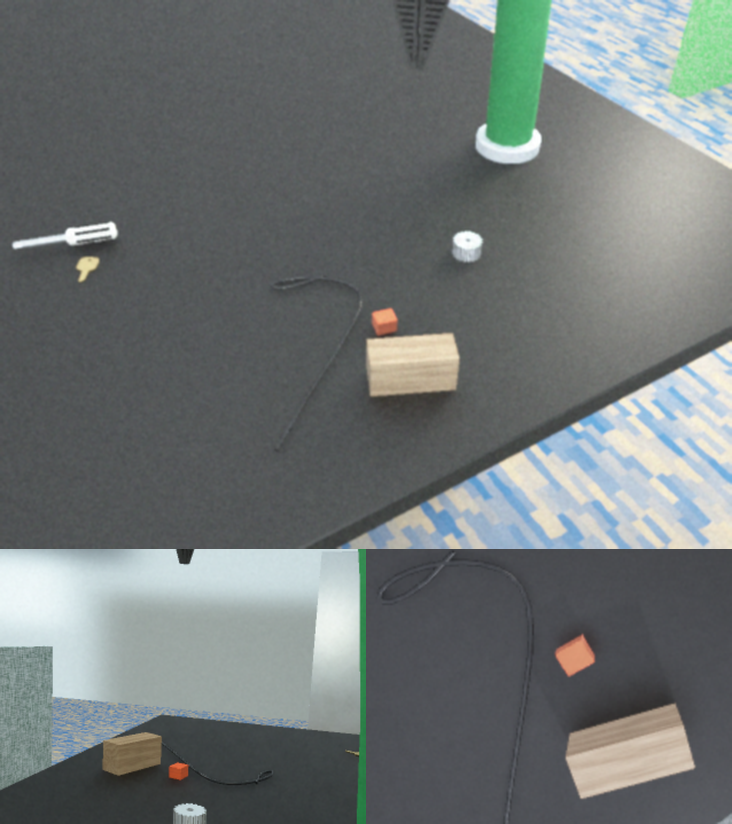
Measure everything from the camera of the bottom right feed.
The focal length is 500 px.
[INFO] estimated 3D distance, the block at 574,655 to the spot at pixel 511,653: 5.0 centimetres
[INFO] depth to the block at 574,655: 35.7 centimetres
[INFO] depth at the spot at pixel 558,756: 40.0 centimetres
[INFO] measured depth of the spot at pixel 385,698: 40.1 centimetres
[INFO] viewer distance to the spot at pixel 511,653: 37.9 centimetres
